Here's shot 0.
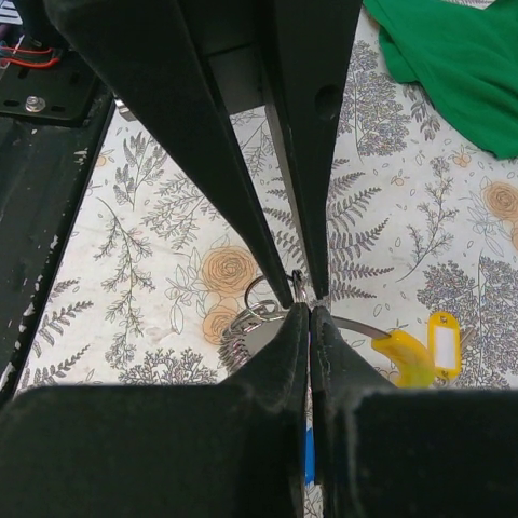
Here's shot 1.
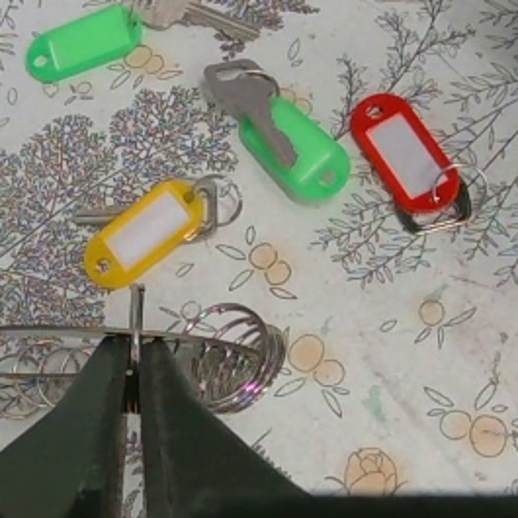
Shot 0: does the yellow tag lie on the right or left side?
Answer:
right
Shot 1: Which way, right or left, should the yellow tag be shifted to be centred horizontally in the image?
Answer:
right
